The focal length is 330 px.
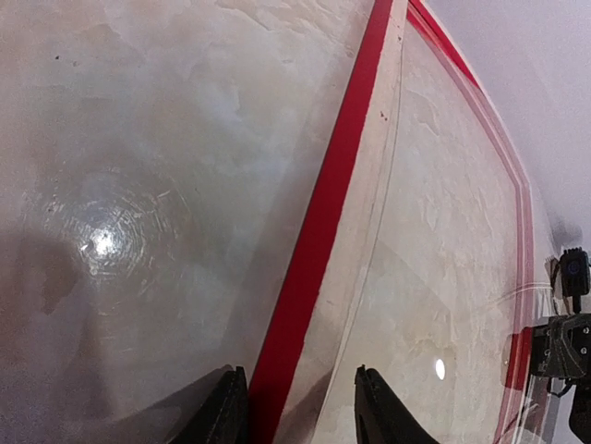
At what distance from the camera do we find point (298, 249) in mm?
124

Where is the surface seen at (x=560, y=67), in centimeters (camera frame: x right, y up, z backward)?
(35.4, 20.7, -30.2)

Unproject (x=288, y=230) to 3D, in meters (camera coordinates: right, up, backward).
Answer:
(-0.003, -0.003, -0.121)

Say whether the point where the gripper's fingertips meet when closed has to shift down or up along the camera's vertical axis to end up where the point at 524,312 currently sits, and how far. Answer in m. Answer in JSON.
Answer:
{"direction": "down", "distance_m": 0.063}

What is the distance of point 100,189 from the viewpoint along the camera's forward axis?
0.265 ft

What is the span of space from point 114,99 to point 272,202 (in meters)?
0.066

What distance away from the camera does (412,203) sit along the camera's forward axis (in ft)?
0.593

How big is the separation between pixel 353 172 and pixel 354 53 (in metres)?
0.082

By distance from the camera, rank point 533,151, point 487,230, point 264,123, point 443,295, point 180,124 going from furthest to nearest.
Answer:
point 533,151, point 487,230, point 443,295, point 264,123, point 180,124

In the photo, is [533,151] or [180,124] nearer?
[180,124]

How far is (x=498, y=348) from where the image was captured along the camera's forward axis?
25.7 cm

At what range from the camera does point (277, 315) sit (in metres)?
0.113

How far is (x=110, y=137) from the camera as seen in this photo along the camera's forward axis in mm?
84

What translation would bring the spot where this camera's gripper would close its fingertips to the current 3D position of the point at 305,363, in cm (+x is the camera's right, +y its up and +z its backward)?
(0.2, 0.0, -1.6)

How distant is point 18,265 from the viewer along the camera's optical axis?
6.3 cm

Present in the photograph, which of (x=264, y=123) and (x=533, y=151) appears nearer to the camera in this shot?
(x=264, y=123)

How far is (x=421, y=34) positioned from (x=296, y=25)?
0.173 meters

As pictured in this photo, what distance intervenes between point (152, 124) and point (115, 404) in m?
0.085

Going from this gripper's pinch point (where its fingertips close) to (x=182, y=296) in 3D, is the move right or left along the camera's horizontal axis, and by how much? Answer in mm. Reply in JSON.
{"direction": "left", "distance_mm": 35}

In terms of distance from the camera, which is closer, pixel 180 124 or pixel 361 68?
pixel 180 124

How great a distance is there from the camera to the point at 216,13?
0.115 metres

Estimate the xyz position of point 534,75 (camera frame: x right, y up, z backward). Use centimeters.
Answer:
(32.6, 20.1, -33.2)

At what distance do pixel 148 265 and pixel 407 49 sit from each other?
0.238m

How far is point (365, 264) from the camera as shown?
145 millimetres

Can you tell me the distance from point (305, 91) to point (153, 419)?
140 millimetres

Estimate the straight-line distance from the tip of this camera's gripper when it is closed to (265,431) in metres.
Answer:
0.024

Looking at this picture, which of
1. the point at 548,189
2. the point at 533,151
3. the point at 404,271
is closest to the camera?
the point at 404,271
